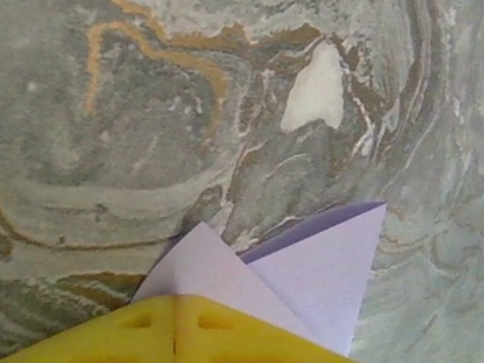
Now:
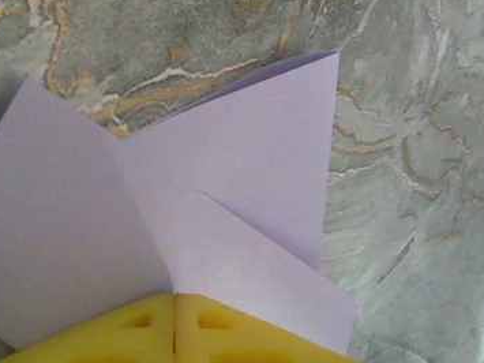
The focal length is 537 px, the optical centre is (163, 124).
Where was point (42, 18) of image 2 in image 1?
[227, 200]
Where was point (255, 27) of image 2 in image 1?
[339, 180]
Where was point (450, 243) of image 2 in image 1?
[467, 315]
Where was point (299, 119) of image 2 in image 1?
[362, 237]
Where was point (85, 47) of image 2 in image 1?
[245, 212]
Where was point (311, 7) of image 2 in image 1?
[375, 158]
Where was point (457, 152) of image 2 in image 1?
[475, 241]
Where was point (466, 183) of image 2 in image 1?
[482, 265]
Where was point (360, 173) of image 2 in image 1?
[399, 268]
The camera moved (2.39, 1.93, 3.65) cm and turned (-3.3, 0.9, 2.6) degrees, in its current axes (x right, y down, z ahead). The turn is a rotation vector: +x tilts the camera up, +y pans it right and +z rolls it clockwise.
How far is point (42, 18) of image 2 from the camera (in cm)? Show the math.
In image 1: (227, 200)
Lens distortion: small
Corrected for the turn = (227, 200) rotated by (3.3, -0.9, -2.6) degrees = (221, 166)
Parallax in x = 221 − 42 = 179 px
Pixels from centre = 221 − 163 = 58 px
Depth = (focal length × move right − pixels from centre × move ahead) ÷ parallax = (537 × 2.39 − 58 × 3.65) ÷ 179 = (1283.43 − 211.7) ÷ 179 = 1071.73 ÷ 179 = 6.0 cm
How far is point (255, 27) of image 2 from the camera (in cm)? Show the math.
In image 1: (339, 180)
Lens distortion: small
Corrected for the turn = (339, 180) rotated by (3.3, -0.9, -2.6) degrees = (331, 141)
Parallax in y = 141 − 27 = 114 px
Pixels from centre = 141 − 124 = 17 px
Depth = (focal length × move down − pixels from centre × move ahead) ÷ parallax = (537 × 1.93 − 17 × 3.65) ÷ 114 = (1036.41 − 62.05) ÷ 114 = 974.36 ÷ 114 = 8.5 cm
